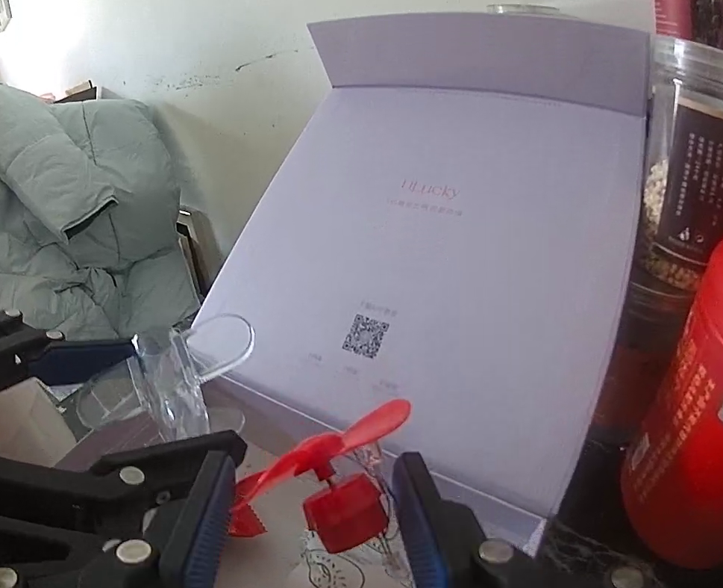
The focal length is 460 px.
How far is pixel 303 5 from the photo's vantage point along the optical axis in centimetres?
45.7

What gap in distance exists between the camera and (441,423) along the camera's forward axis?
190 millimetres

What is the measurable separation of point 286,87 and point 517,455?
0.525 metres

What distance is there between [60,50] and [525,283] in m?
1.404

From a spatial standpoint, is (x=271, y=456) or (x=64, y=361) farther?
(x=271, y=456)

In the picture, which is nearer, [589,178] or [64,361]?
[64,361]

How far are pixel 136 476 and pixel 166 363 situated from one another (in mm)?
58

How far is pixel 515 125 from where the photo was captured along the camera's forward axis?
0.813ft

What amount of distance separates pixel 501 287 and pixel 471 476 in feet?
0.281

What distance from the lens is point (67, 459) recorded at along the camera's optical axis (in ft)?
0.652

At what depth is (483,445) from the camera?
179 millimetres

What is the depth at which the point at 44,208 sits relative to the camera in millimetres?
605

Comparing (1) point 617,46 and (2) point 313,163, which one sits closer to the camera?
(1) point 617,46

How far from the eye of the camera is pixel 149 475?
0.371 feet

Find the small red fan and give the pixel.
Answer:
(339, 485)

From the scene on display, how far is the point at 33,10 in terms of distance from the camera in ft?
3.264

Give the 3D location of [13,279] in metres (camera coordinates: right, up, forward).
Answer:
(-0.549, 0.040, 0.579)

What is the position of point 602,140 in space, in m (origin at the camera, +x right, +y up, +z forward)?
(0.136, 0.088, 0.223)
